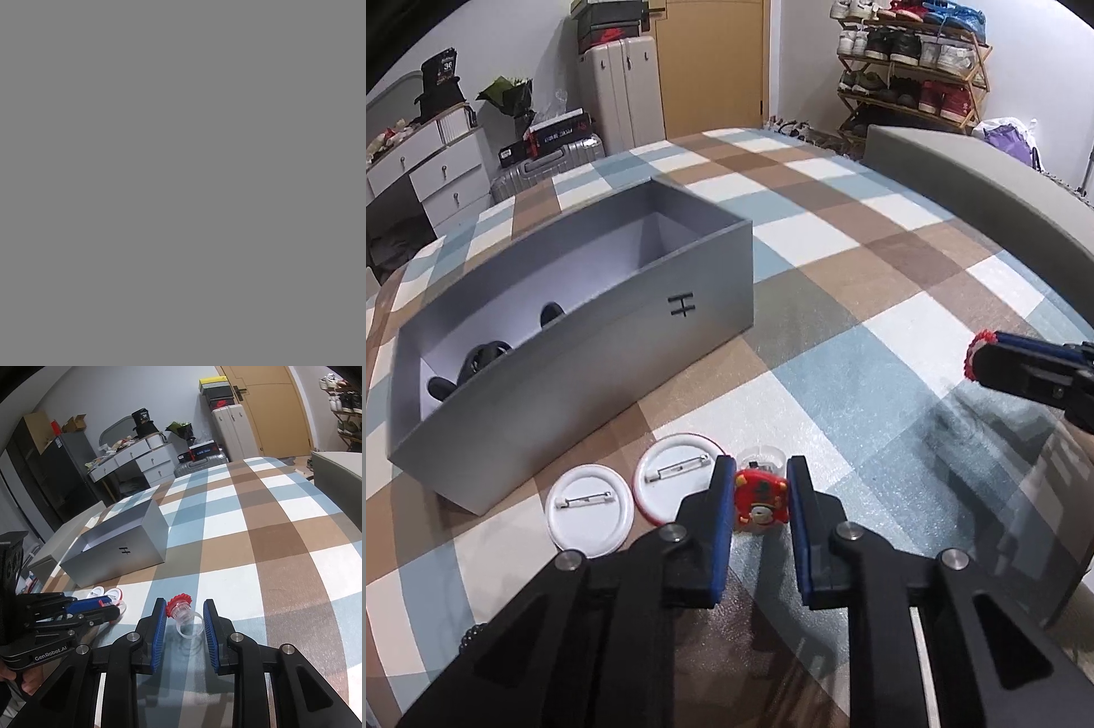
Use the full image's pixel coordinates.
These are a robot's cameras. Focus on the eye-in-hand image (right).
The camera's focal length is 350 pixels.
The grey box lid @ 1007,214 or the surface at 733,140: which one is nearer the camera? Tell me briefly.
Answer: That's the grey box lid @ 1007,214.
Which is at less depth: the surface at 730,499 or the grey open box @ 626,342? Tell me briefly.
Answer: The surface at 730,499 is the nearer one.
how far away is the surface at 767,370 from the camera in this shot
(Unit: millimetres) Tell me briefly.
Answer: About 169 millimeters from the camera.
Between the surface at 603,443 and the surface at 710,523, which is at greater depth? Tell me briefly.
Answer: The surface at 603,443 is further away.
